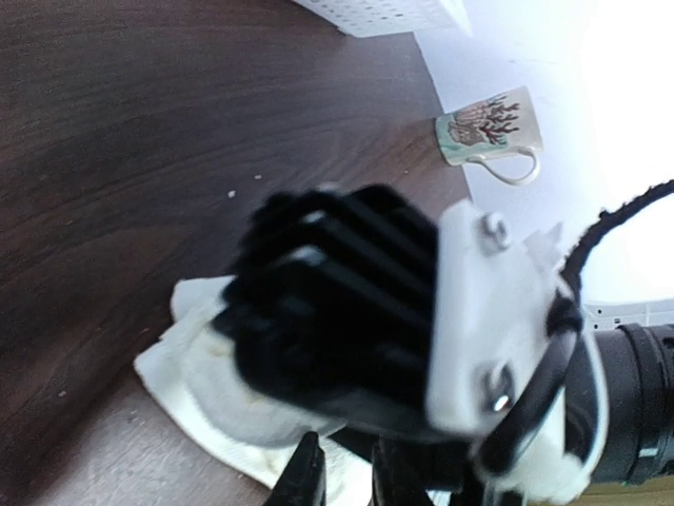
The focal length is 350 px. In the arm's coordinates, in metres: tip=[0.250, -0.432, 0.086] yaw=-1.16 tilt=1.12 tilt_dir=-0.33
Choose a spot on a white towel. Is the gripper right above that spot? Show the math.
White towel: at (251, 431)
Spot straight below the gripper: (204, 416)
Gap right in the image ≈ -0.018 m (as if seen from straight overhead; perspective puts the point's pixel right of the landing spot)
Gap up in the image ≈ 0.004 m
Image right, in the arm's axes = (cos(yaw), sin(yaw)) = (cos(-1.16), sin(-1.16)) = (0.399, -0.917)
Image up, in the arm's axes = (-sin(yaw), cos(yaw)) = (0.917, 0.399)
Move = gap right × image right + gap up × image up = -0.018 × (0.399, -0.917) + 0.004 × (0.917, 0.399) = (-0.004, 0.018) m
Goal = tip + move = (0.250, -0.432) + (-0.004, 0.018) = (0.246, -0.414) m
Length of the move = √((-0.004)² + 0.018²) = 0.018 m
Lined up (within 0.02 m)? 0.018 < 0.02, so yes
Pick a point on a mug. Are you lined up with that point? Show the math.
Mug: at (497, 127)
Spot straight below the gripper: (204, 416)
Gap right in the image ≈ 0.292 m
Gap up in the image ≈ 0.308 m
Image right, in the arm's axes = (cos(yaw), sin(yaw)) = (cos(-1.16), sin(-1.16)) = (0.399, -0.917)
Image up, in the arm's axes = (-sin(yaw), cos(yaw)) = (0.917, 0.399)
Move = gap right × image right + gap up × image up = 0.292 × (0.399, -0.917) + 0.308 × (0.917, 0.399) = (0.399, -0.145) m
Goal = tip + move = (0.250, -0.432) + (0.399, -0.145) = (0.649, -0.577) m
Length of the move = √(0.399² + (-0.145)²) = 0.425 m
Lined up (within 0.02 m)? 0.425 ≥ 0.02, so no
